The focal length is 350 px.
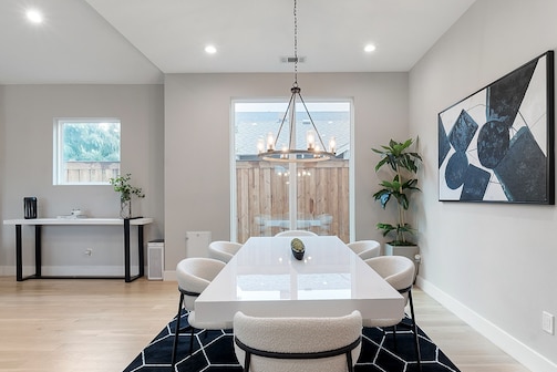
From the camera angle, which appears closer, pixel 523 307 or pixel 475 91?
pixel 523 307

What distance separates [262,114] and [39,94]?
3.28 meters

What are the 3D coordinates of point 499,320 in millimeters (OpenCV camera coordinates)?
(1705, 1035, 2548)

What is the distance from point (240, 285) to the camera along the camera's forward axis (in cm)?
164

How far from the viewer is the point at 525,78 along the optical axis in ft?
7.43

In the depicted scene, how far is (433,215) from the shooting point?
3.81m

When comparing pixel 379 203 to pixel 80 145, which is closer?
pixel 379 203

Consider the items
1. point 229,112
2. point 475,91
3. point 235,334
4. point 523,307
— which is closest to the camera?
point 235,334

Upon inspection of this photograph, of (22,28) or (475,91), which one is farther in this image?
(22,28)

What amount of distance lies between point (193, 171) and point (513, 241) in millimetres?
3775

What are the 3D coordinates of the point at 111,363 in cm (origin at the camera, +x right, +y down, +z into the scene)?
(-117, 125, 249)

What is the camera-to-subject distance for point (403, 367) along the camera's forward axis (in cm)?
226

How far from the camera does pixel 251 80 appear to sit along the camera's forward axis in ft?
15.8

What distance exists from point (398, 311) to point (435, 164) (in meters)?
2.79

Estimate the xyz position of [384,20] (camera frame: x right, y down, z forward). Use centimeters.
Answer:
(102, -157, 334)

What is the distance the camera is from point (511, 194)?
2.37 m

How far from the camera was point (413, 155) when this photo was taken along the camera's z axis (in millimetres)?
4237

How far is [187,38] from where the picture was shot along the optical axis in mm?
3795

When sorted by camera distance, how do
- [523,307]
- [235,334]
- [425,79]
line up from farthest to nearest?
1. [425,79]
2. [523,307]
3. [235,334]

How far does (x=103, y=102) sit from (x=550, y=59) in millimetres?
5335

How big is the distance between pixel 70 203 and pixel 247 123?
9.38 feet

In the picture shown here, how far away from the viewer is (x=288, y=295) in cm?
147

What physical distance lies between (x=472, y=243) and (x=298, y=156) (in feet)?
5.63
